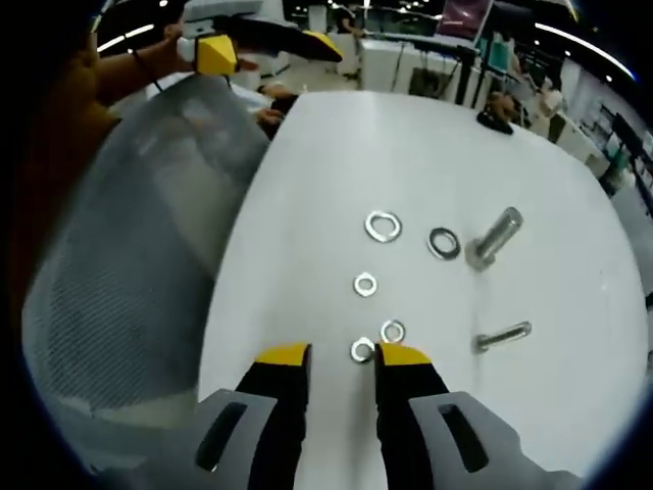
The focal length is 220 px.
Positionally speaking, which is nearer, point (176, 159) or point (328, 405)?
point (328, 405)

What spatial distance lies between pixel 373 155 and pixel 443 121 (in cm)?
21.7

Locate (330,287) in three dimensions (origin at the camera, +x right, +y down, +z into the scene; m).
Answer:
(-0.003, 0.030, 0.172)

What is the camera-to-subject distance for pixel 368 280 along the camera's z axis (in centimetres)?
17.3

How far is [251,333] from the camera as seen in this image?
0.503 feet

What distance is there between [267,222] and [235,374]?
146 mm

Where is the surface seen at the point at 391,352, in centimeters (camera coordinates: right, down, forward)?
(2.6, 4.7, 8.8)

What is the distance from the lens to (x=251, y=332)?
0.154 metres

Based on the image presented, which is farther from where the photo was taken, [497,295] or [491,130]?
[491,130]

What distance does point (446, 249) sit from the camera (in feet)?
0.608

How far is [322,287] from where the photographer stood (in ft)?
0.564

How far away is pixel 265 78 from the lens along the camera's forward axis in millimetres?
3023

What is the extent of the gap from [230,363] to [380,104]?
1.584ft

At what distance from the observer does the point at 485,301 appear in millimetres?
156

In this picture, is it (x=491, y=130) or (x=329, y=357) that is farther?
(x=491, y=130)

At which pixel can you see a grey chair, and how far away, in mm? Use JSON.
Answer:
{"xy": [154, 236], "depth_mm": 147}

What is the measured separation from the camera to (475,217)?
20.4cm

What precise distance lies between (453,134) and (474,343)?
34.4 centimetres
